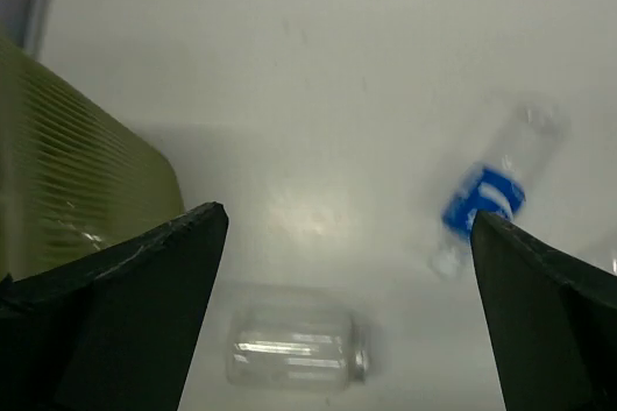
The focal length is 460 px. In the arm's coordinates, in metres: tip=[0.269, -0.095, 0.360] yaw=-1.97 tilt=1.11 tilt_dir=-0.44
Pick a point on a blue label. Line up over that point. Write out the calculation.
Blue label: pixel (488, 191)
Spot straight below the gripper: (333, 250)
Error right in the picture ≈ 0.146 m
Error up in the picture ≈ 0.055 m
Picture right, in the arm's axes = (cos(yaw), sin(yaw)) = (cos(-1.97), sin(-1.97)) = (-0.389, -0.921)
Picture up, in the arm's axes = (-sin(yaw), cos(yaw)) = (0.921, -0.389)
Move = error right · picture right + error up · picture up = 0.146 · (-0.389, -0.921) + 0.055 · (0.921, -0.389) = (-0.006, -0.156) m
New position = tip + move = (0.269, -0.095) + (-0.006, -0.156) = (0.263, -0.251) m
Distance to move = √((-0.006)² + (-0.156)²) = 0.156 m
Lined up to begin with (within 0.02 m)? 0.156 ≥ 0.02, so no
